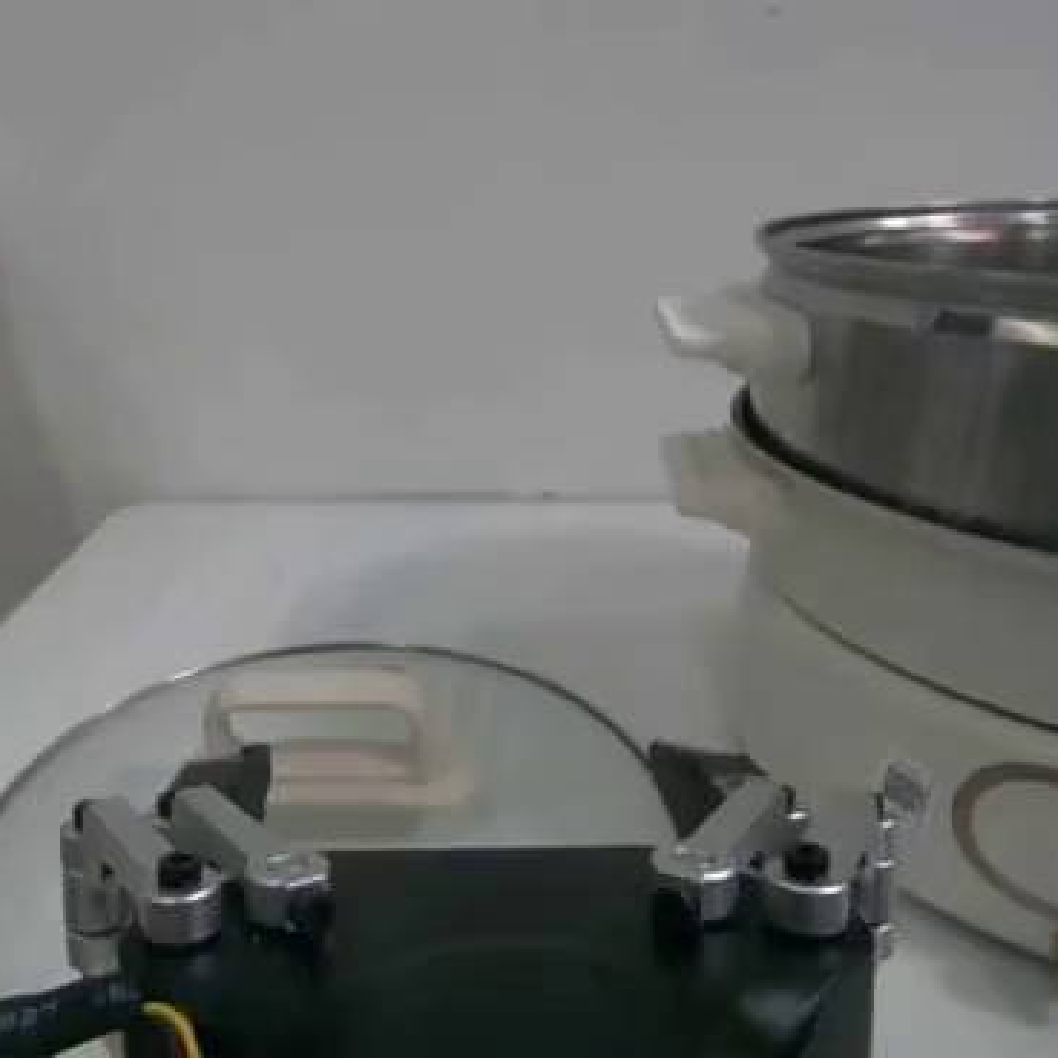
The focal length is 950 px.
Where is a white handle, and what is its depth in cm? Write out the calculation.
Location: (734, 329)
Edge pixels: (665, 333), (809, 333)
Size in pixels = 809 - 665 = 144 px
Real size ~ 4.8 cm
Depth = focal length * real size / size in pixels = 950 * 4.8 / 144 = 31.7 cm
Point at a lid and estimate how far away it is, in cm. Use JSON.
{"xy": [441, 751], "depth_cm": 37.0}
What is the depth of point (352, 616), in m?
0.558
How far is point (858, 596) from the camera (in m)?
0.320
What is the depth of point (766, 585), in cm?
37.5
